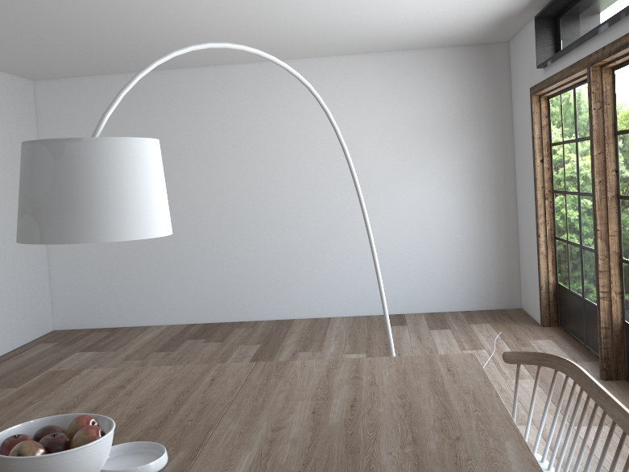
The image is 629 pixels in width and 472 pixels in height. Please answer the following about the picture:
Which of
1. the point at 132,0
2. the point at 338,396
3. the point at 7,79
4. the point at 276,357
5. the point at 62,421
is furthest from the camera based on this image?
the point at 7,79

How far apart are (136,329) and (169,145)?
207 cm

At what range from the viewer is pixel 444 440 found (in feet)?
6.80

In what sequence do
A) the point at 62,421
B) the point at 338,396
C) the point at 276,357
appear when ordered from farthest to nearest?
the point at 276,357 → the point at 338,396 → the point at 62,421

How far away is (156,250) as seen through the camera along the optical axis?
798cm

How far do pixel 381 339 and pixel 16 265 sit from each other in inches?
151

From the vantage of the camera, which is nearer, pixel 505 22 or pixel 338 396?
pixel 338 396

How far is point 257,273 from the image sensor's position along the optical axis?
791 centimetres

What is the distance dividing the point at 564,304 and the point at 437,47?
9.78 ft

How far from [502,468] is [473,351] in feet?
14.0

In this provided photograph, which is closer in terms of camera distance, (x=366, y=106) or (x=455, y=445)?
(x=455, y=445)

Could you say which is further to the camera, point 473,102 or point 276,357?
point 473,102

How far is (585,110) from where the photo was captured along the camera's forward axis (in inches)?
217

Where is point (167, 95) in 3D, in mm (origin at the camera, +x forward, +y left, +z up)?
(7821, 1637, 1556)

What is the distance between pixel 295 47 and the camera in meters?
6.99

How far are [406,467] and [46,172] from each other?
1.25 metres

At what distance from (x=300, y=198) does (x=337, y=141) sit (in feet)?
2.43

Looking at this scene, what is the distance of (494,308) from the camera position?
25.4 ft

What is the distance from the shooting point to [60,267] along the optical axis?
8086 mm

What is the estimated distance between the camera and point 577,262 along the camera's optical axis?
598 cm

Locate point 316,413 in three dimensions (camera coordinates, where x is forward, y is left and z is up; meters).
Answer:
(2.38, -0.01, -0.59)

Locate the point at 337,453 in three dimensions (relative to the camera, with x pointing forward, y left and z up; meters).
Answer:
(2.03, -0.07, -0.61)

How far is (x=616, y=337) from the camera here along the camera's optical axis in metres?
4.96
